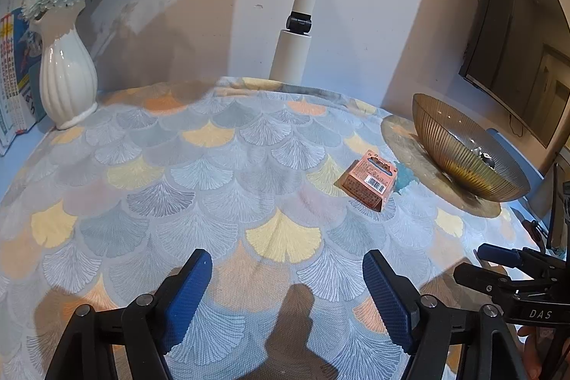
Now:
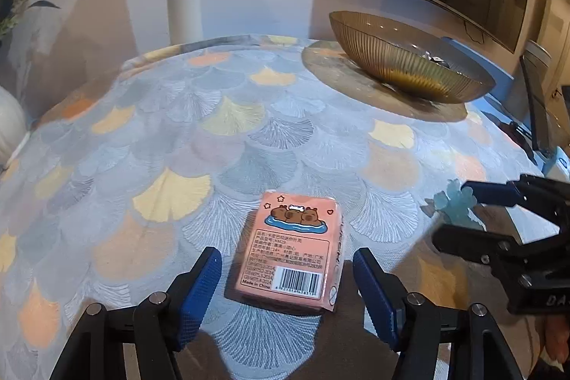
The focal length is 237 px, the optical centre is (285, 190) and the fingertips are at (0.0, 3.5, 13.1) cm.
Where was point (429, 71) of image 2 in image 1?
[480, 169]
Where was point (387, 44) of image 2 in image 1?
[452, 136]
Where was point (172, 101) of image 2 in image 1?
[279, 142]
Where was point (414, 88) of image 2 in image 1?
[466, 183]
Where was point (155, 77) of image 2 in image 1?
[258, 109]
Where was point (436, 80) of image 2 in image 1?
[484, 179]
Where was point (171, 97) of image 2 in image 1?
[277, 137]
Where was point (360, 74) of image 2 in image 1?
[426, 159]
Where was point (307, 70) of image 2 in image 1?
[386, 145]
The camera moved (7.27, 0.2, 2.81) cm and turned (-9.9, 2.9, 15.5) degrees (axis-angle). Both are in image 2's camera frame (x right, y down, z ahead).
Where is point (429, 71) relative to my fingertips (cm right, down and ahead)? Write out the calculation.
Match in image 1: (480, 169)
Lens distortion: too large to triangulate
Depth by eye ~ 18.6 cm
Right of the camera ~ 14.7 cm
Down from the camera ~ -12.1 cm
From the fingertips = (right, down, depth) - fingertips = (14.7, -12.1, 18.6) - (0.0, 3.5, 13.1) = (14.7, -15.6, 5.5) cm
Between the fingers? no
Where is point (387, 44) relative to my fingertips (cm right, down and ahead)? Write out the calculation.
Match in image 1: (452, 136)
Lens distortion: too large to triangulate
Depth by eye ~ 18.9 cm
Right of the camera ~ 10.3 cm
Down from the camera ~ -14.7 cm
From the fingertips = (right, down, depth) - fingertips = (10.3, -14.7, 18.9) - (0.0, 3.5, 13.1) = (10.3, -18.2, 5.8) cm
Between the fingers? no
